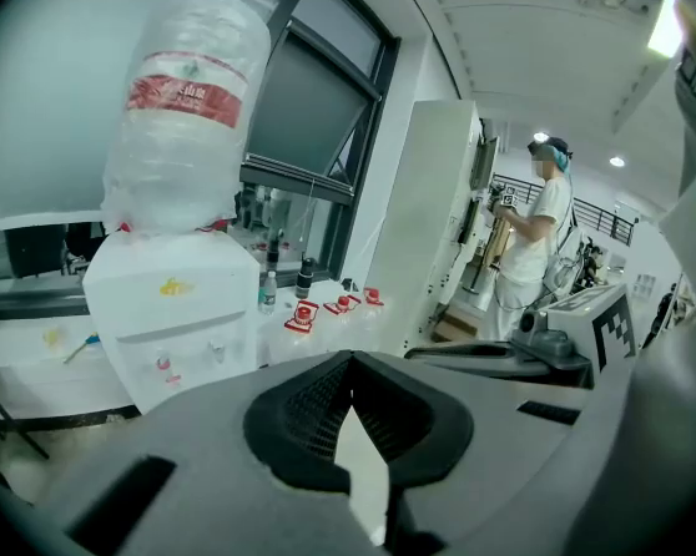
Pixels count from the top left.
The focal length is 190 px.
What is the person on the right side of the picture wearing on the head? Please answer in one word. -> Cap
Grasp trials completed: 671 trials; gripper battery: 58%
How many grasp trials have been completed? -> A total of 671 grasp trials have been completed.
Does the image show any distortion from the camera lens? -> Yes, the scene appears curved and stretched in the manner of a wide-angle lens.
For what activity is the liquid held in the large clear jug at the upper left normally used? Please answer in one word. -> Drinking
Which sits in front relative to the camera, the point at (443, 236) or the dispenser at (176, 304)? Answer in a sentence. -> The dispenser at (176, 304) is nearer.
The point at (356, 273) is less than 200 cm from camera, true? -> Yep
